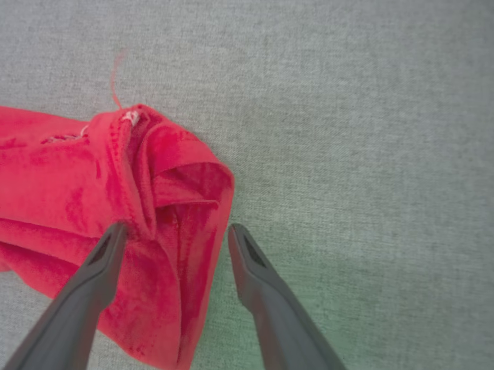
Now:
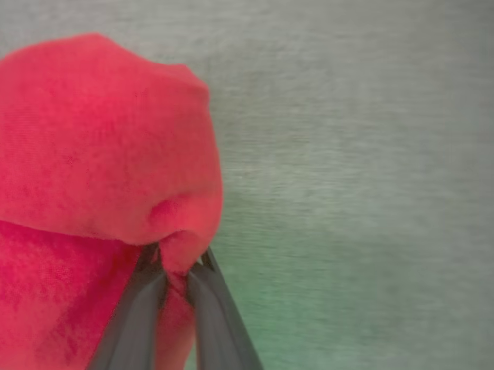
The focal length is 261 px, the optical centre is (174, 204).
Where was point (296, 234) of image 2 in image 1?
[344, 185]
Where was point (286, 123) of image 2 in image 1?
[338, 86]
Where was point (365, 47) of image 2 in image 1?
[414, 29]
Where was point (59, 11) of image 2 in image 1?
out of view
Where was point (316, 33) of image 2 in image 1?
[368, 13]
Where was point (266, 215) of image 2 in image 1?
[315, 165]
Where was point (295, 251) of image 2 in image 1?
[342, 201]
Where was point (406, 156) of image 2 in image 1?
[452, 123]
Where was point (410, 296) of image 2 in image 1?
[455, 254]
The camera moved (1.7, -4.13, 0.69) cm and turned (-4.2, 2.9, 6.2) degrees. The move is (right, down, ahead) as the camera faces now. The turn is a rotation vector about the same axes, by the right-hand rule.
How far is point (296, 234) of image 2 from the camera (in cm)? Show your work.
Match in image 1: (344, 185)
Lens distortion: small
Without the rotation = (344, 185) rotated by (4.2, -2.9, -6.2) degrees = (323, 149)
Shift in y = 149 − 234 = -85 px
Pixels from centre = 149 − 204 = -55 px
Depth = (focal length × move down − pixels from centre × move ahead) / shift = (261 × (-4.13) − (-55) × 0.69) / (-85) = (-1077.93 − (-37.95)) / (-85) = -1039.98 / (-85) = 12.2 cm
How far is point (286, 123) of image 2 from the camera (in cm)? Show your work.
Match in image 1: (338, 86)
Lens distortion: small
Without the rotation = (338, 86) rotated by (4.2, -2.9, -6.2) degrees = (311, 49)
Shift in y = 49 − 123 = -74 px
Pixels from centre = 49 − 204 = -155 px
Depth = (focal length × move down − pixels from centre × move ahead) / shift = (261 × (-4.13) − (-155) × 0.69) / (-74) = (-1077.93 − (-106.95)) / (-74) = -970.98 / (-74) = 13.1 cm
